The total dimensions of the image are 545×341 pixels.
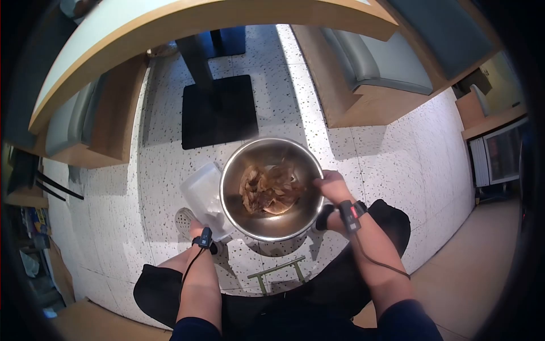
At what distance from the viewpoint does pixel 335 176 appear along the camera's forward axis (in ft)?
1.412

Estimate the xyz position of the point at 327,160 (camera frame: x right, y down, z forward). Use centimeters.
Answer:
(29.7, -3.5, 83.2)

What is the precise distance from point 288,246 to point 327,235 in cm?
20.3

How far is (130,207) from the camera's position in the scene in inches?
28.55

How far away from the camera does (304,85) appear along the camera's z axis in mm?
886

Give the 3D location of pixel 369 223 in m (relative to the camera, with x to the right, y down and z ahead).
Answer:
(0.223, 0.123, 0.322)

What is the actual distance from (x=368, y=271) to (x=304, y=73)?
0.992 metres

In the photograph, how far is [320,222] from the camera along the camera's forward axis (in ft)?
2.472

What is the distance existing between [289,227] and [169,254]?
2.105 ft

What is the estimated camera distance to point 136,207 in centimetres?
72.6

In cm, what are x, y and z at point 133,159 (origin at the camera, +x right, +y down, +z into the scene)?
(-75.2, -4.7, 76.8)

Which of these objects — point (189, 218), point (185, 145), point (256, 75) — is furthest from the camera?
point (256, 75)

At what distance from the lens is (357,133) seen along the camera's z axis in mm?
864

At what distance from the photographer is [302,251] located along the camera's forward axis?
75.9 cm

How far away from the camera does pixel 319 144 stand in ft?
2.758

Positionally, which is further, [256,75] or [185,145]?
[256,75]

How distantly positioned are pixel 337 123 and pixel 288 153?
0.400 meters

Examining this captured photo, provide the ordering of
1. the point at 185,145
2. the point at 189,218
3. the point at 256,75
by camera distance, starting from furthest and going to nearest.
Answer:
the point at 256,75, the point at 185,145, the point at 189,218

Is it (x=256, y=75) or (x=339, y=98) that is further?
(x=256, y=75)

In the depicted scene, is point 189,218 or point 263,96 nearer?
point 189,218

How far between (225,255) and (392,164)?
3.436 ft

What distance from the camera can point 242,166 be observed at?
0.560m

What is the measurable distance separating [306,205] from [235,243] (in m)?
0.404
